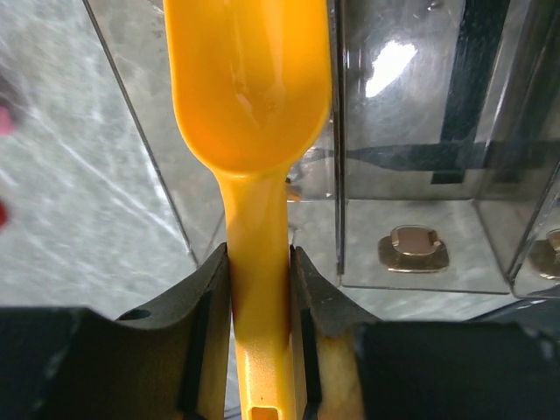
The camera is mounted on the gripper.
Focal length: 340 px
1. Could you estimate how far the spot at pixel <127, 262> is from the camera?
About 31.9 centimeters.
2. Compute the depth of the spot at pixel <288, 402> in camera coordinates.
About 13.4 centimeters.
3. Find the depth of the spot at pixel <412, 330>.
About 3.4 centimeters.
